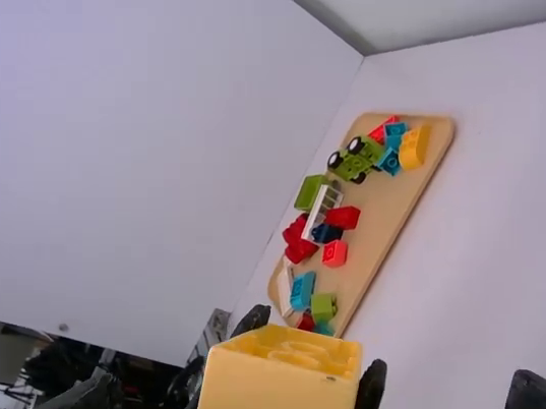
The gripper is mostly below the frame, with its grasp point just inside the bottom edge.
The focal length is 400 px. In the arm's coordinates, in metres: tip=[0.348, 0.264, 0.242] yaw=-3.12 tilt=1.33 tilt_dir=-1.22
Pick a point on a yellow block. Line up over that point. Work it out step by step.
Yellow block: at (280, 387)
Where the gripper would land: (314, 395)
Error right in the image ≈ 0.011 m, after correcting for the viewing angle (in raw pixels, the point is left of the landing spot)
Error up in the image ≈ -0.005 m
Image right, in the arm's axes = (cos(yaw), sin(yaw)) = (cos(-3.12), sin(-3.12)) = (-1.000, -0.022)
Image up, in the arm's axes = (-sin(yaw), cos(yaw)) = (0.022, -1.000)
Move = error right * image right + error up * image up = 0.011 * (-1.000, -0.022) + (-0.005) * (0.022, -1.000) = (-0.011, 0.005) m
New position = tip + move = (0.348, 0.264) + (-0.011, 0.005) = (0.337, 0.269) m
Distance to move = sqrt((-0.011)^2 + 0.005^2) = 0.012 m
Lined up to begin with (within 0.02 m)? 0.012 < 0.02, so yes
